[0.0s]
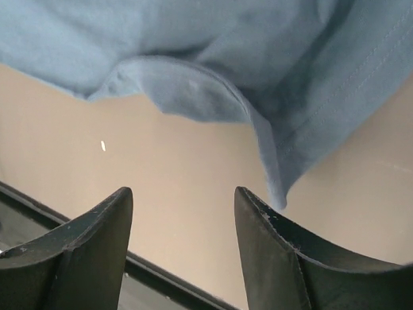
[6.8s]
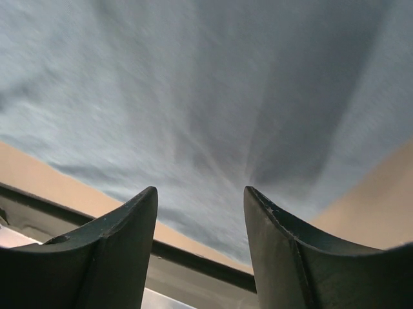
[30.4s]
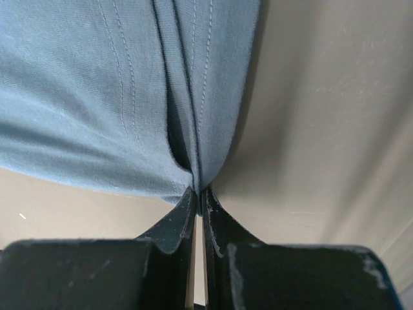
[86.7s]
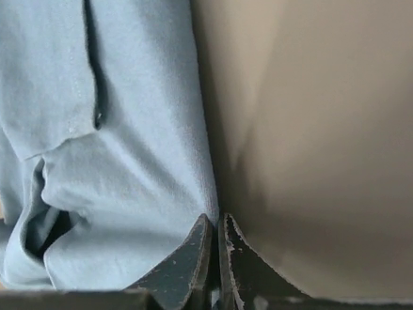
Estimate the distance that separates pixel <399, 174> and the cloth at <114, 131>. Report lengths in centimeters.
12.1 centimetres
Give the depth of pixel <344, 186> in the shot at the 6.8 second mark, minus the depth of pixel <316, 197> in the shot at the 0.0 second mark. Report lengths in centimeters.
-6.1 centimetres
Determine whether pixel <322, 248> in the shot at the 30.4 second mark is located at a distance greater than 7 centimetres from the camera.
no
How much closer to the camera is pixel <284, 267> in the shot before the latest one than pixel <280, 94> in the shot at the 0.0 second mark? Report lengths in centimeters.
13.9 centimetres
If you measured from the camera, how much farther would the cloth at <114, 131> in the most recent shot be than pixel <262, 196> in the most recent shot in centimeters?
3.9 centimetres
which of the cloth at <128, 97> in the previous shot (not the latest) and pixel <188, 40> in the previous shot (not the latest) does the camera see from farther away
the cloth at <128, 97> in the previous shot (not the latest)
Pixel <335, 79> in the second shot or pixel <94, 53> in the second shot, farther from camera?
pixel <94, 53> in the second shot
